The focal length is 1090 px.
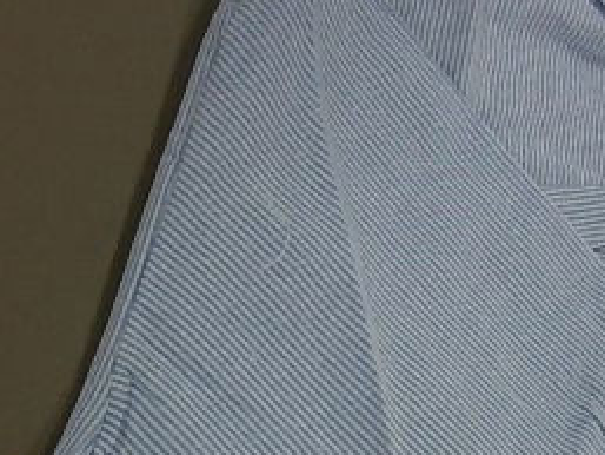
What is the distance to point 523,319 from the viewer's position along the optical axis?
0.413 m

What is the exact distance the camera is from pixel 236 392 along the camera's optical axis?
35.9cm

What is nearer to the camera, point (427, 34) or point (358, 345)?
point (358, 345)

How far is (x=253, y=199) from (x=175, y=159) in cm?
3.0

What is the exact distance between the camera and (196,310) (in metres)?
0.363

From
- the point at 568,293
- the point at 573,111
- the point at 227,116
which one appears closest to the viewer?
the point at 227,116

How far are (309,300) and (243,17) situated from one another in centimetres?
10.7

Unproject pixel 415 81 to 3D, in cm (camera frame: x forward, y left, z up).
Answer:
(42.9, -4.3, 5.5)

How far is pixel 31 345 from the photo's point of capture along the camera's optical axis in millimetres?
338

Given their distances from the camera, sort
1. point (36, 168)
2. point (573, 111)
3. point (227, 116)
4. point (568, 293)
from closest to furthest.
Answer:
point (36, 168)
point (227, 116)
point (568, 293)
point (573, 111)

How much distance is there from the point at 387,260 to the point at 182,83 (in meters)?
0.095

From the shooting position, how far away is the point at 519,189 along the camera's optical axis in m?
0.432

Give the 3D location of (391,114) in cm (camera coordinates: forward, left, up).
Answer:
(42.0, -3.3, 4.2)

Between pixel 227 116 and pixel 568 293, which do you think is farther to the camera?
pixel 568 293

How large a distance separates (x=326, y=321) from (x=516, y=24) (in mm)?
159

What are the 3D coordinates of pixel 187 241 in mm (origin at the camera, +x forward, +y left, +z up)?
(370, 39, -5)

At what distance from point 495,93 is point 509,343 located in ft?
0.335

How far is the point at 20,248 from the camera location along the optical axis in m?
0.347

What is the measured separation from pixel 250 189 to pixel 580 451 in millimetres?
156

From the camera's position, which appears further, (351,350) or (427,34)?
(427,34)

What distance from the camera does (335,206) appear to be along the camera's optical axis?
0.397 metres

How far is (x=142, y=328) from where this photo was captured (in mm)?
353

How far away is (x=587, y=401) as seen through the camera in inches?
16.21
